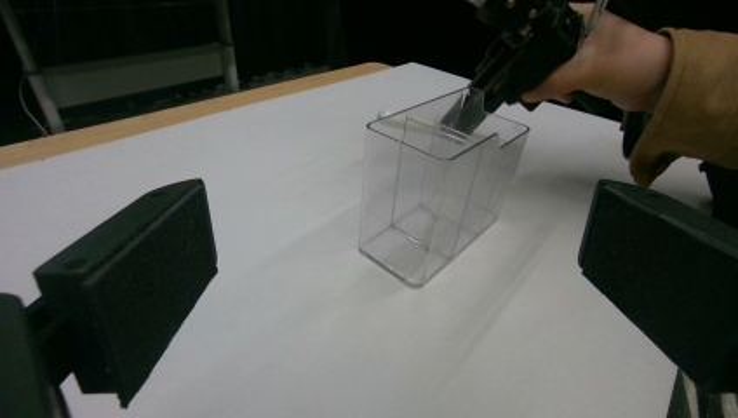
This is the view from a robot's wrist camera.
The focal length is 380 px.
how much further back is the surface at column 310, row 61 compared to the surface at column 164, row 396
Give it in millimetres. Approximately 2606 millimetres.
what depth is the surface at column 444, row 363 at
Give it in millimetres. The camera is 218 millimetres from the surface at column 444, row 363.
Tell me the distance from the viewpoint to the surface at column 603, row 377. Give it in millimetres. About 217 millimetres.
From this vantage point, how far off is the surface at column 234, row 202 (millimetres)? Somewhere near 333 millimetres.
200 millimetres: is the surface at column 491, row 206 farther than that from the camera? Yep
